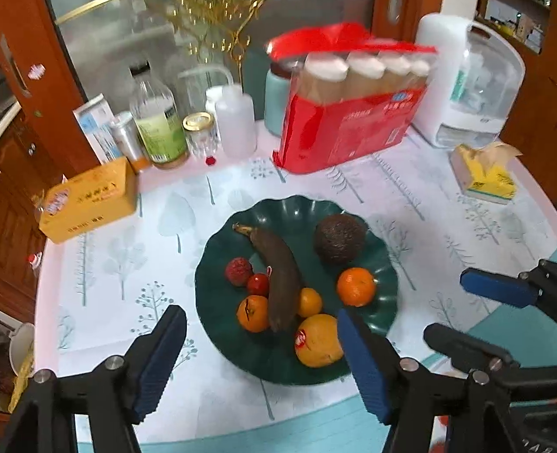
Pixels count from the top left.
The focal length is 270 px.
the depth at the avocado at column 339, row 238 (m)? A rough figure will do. 0.30 meters
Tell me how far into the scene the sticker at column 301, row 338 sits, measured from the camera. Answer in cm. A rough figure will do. 24 centimeters
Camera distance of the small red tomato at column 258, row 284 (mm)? 292 millimeters
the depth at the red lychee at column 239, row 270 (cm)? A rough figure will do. 30 centimeters
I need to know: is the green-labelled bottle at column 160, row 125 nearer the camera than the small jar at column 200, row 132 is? Yep
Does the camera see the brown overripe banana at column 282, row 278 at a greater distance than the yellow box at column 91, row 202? Nope
